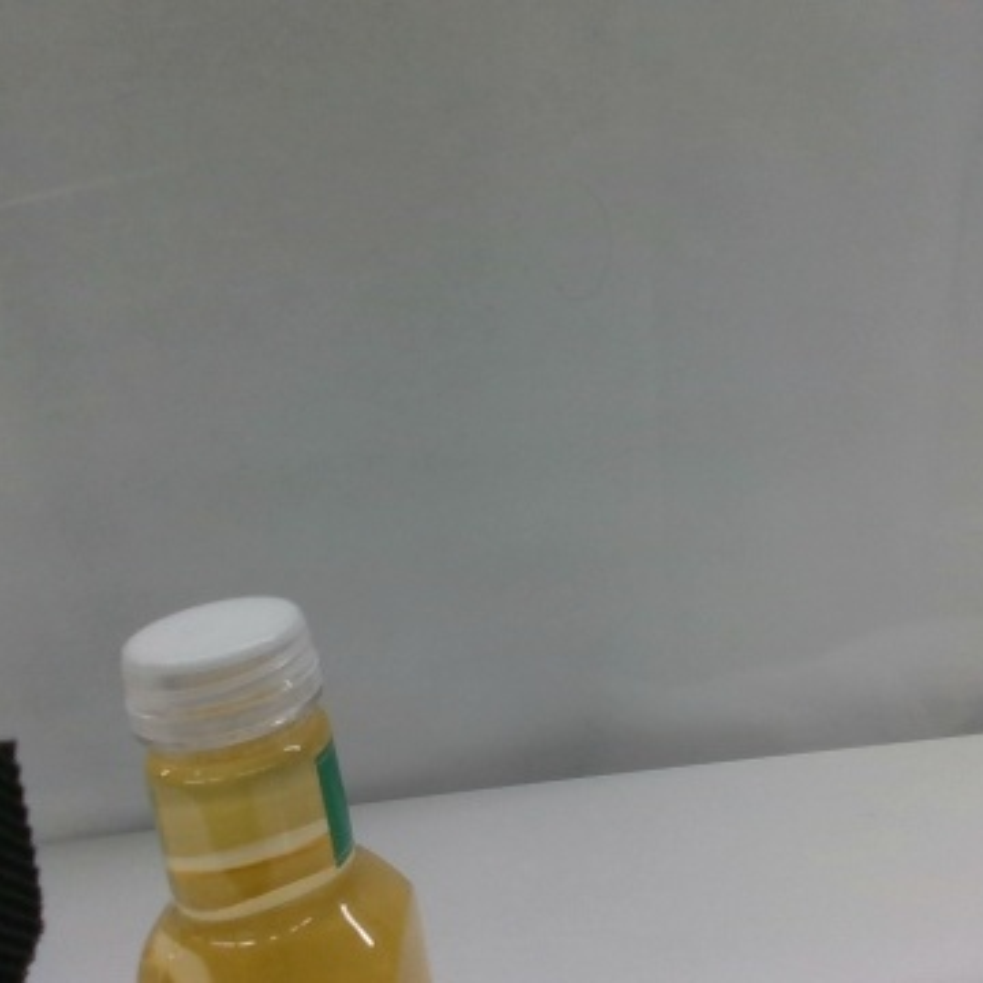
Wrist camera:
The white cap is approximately 38 mm in width.
